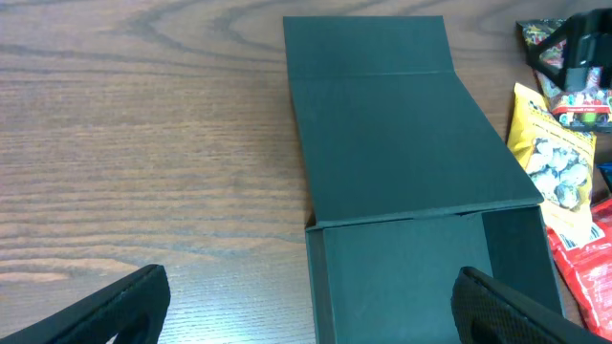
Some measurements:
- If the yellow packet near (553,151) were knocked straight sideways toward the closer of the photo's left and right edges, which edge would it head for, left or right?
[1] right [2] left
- 1
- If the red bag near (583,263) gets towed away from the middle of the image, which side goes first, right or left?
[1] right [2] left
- 1
